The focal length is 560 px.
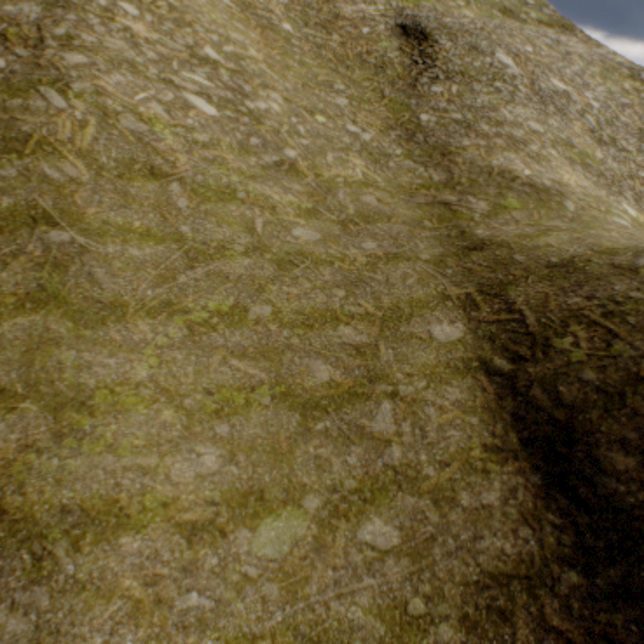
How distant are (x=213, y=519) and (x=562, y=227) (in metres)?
17.6

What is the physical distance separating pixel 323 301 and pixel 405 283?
10.4 feet

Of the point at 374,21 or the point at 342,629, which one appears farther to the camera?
the point at 374,21

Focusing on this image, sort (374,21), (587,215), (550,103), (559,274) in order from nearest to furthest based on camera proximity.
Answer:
1. (559,274)
2. (587,215)
3. (550,103)
4. (374,21)

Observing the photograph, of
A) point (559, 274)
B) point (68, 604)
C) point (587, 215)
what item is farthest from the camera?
point (587, 215)

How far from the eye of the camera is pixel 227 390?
16185 millimetres

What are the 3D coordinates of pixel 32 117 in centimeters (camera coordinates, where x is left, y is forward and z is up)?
(990, 2026, 718)

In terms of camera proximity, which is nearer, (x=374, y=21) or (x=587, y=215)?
(x=587, y=215)

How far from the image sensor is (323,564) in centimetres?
1364

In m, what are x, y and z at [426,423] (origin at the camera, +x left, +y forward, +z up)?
(-3.10, 16.03, -2.86)

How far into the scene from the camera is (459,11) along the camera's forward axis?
1823 inches

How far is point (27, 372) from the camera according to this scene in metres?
15.0

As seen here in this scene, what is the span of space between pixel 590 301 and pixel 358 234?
9435 mm

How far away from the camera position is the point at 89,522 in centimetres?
1316

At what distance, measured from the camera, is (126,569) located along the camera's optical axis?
42.0ft

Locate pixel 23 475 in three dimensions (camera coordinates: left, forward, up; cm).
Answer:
(649, 1347, -333)

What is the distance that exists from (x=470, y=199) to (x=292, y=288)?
36.1ft

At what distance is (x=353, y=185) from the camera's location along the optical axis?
83.5 feet

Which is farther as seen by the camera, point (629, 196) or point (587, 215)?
point (629, 196)

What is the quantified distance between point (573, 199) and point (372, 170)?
10.00 m

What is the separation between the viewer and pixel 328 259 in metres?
21.1

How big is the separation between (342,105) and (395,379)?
64.7 feet

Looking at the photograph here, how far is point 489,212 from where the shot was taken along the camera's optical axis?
2449 centimetres
